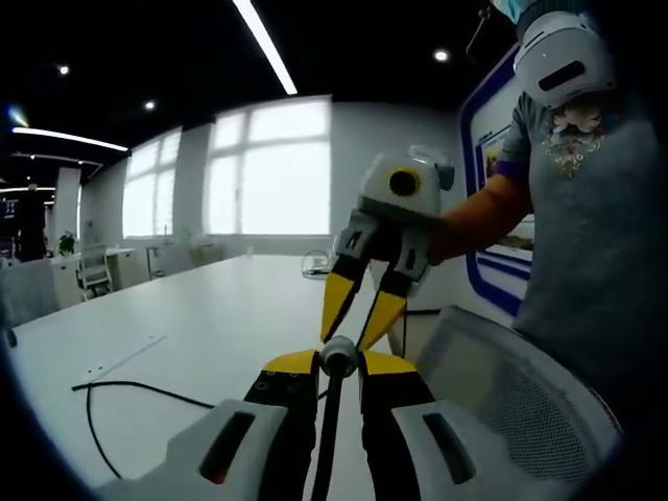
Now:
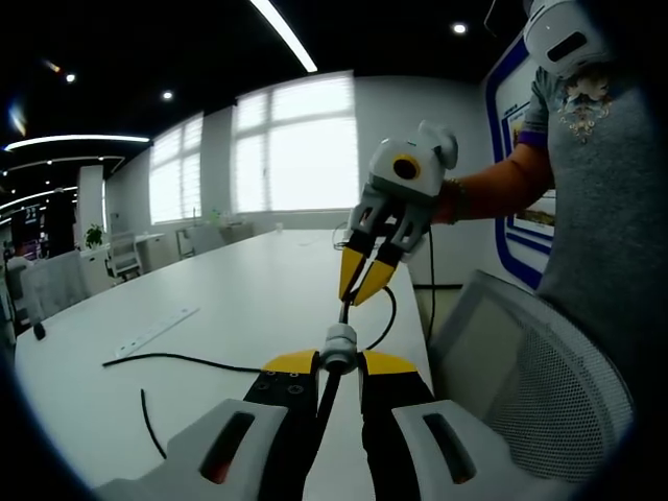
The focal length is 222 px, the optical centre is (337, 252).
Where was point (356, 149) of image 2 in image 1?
[329, 175]
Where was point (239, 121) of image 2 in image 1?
[216, 140]
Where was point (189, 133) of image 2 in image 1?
[166, 147]
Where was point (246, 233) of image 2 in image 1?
[216, 256]
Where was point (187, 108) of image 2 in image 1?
[167, 120]
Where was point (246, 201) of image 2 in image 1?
[218, 223]
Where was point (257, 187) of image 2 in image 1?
[229, 209]
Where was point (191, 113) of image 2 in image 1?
[170, 126]
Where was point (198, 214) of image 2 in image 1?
[170, 232]
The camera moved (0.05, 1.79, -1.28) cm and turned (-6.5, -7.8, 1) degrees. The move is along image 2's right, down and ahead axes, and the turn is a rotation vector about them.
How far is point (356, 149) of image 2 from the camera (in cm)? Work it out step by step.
In image 1: (329, 175)
Lens distortion: too large to triangulate
Depth ≈ 227.0 cm
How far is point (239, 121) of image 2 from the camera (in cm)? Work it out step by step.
In image 1: (216, 140)
Lens distortion: too large to triangulate
Depth ≈ 254.3 cm
